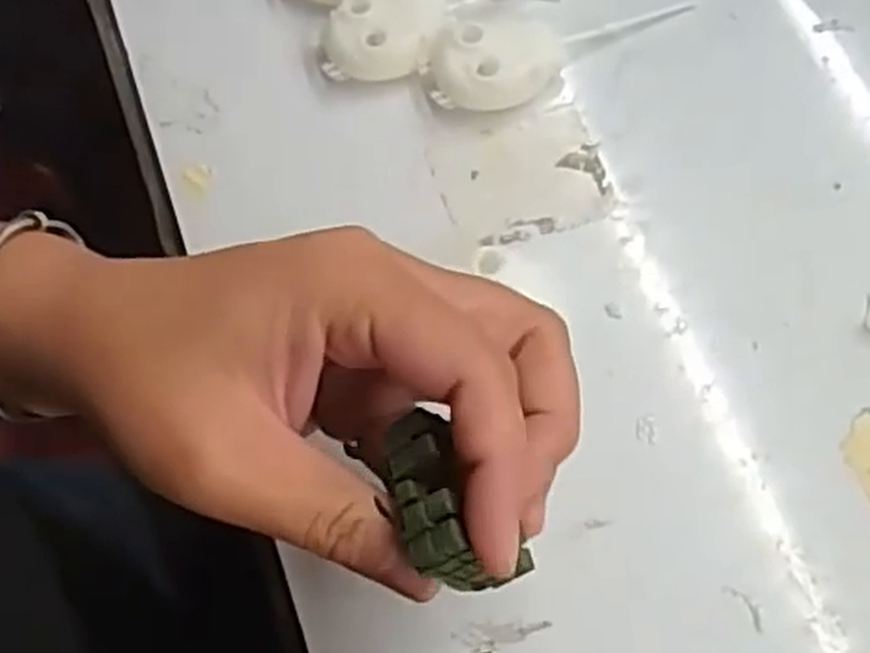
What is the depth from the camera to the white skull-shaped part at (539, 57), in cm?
32.5
